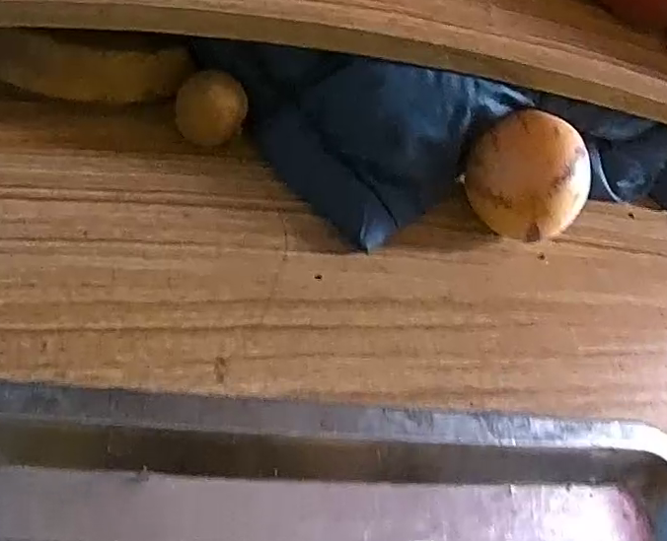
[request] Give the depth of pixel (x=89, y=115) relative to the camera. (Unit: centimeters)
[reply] 25 centimeters.
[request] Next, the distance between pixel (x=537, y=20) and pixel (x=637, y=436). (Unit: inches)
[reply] 6 inches.
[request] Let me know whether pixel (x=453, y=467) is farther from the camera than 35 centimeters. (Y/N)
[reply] N.
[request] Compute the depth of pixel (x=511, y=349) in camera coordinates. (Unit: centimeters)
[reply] 26 centimeters.
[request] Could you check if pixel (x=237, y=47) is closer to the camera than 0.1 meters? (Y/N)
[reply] N.
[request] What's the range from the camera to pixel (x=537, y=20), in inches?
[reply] 10 inches.
